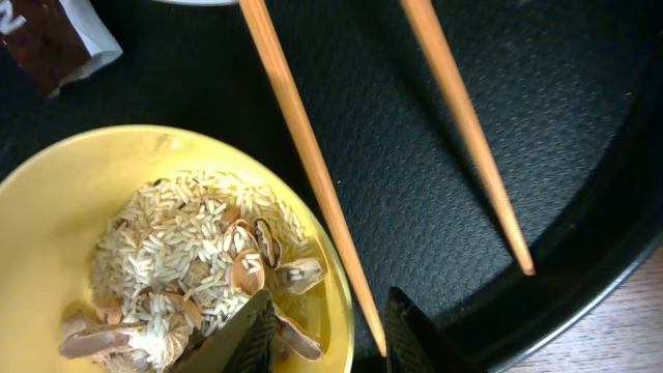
For the round black tray seen at (x=553, y=57), what's the left/right correction for the gripper?
1. 8.8cm to the left 2. 8.8cm to the right
-> 2
How far does the wooden chopstick seen at (x=438, y=60) sit from the gripper fingertips?
1. 5.0cm 2. 10.0cm 3. 7.1cm
-> 2
by how far is the round black tray seen at (x=553, y=57) above or below the gripper axis in the wrist cam image
1. 6.0cm up 2. 6.0cm down
-> 1
How far forward along the gripper's axis does the round black tray seen at (x=553, y=57) sit relative to the gripper's fingertips?
1. 7.1cm 2. 2.5cm 3. 4.2cm 4. 11.9cm
-> 1
